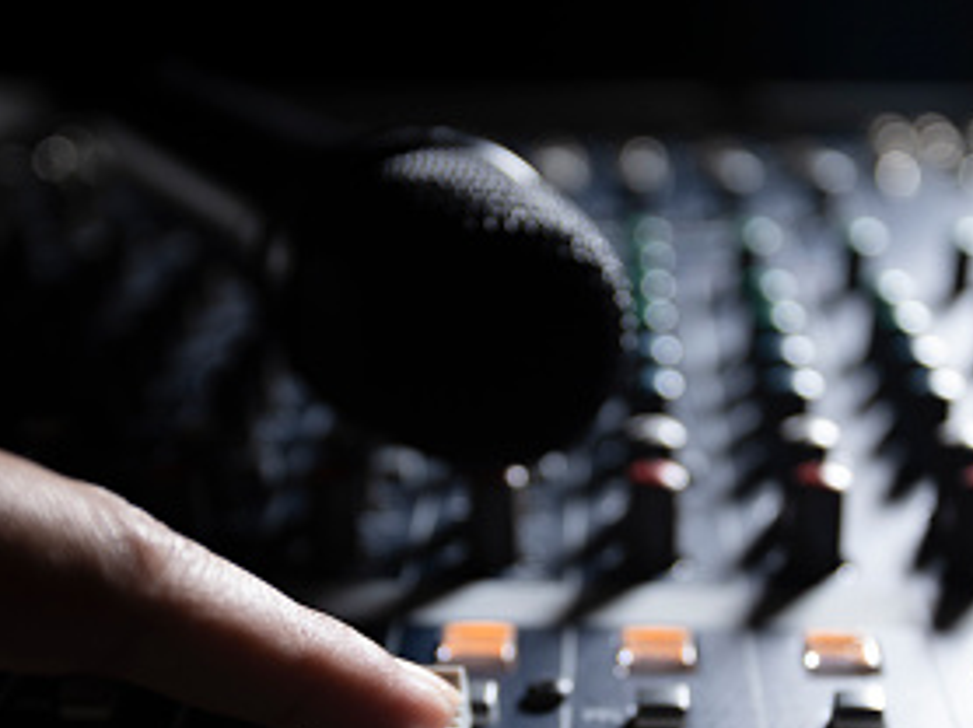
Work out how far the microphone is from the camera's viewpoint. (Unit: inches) 12 in
